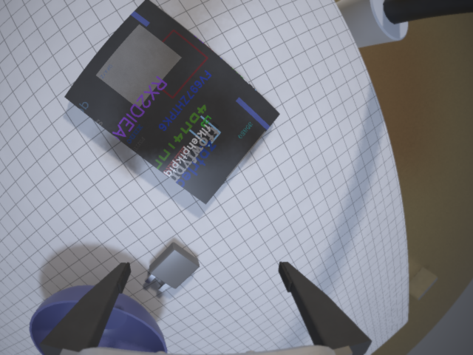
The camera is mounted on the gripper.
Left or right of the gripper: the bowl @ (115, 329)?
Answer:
left
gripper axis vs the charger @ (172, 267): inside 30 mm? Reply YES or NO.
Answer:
NO
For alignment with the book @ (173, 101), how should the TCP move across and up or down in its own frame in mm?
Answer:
29 mm left, 120 mm up
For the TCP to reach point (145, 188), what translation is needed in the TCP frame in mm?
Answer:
63 mm left, 29 mm up, 107 mm forward
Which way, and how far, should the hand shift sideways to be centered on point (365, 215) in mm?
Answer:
253 mm right
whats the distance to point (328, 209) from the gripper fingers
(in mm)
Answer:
230 mm
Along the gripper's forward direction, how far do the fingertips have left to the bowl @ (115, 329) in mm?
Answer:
95 mm
